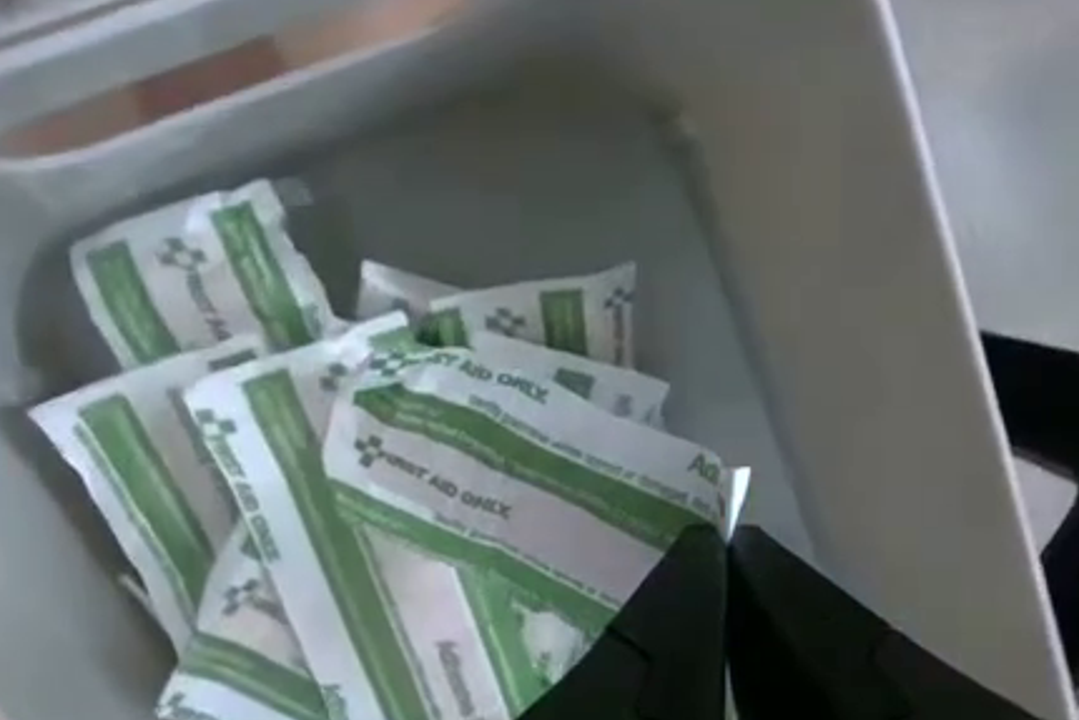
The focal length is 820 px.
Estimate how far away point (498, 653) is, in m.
0.139
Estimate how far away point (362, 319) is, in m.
0.131
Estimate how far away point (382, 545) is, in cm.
13.4
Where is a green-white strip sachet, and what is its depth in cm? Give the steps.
Location: (196, 277)
Endpoints: (92, 317), (298, 255)
Span in pixels = sqrt((298 - 92)^2 + (317 - 255)^2) = 215 px
Physical span ≈ 3.2 cm
Depth = focal length * physical span / span in pixels = 820 * 3.2 / 215 = 12.2 cm
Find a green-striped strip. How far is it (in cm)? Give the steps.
Location: (124, 292)
Endpoints: (103, 250), (157, 358)
Span in pixels = sqrt((157 - 103)^2 + (358 - 250)^2) = 121 px
Physical span ≈ 1.8 cm
Depth = focal length * physical span / span in pixels = 820 * 1.8 / 121 = 12.2 cm
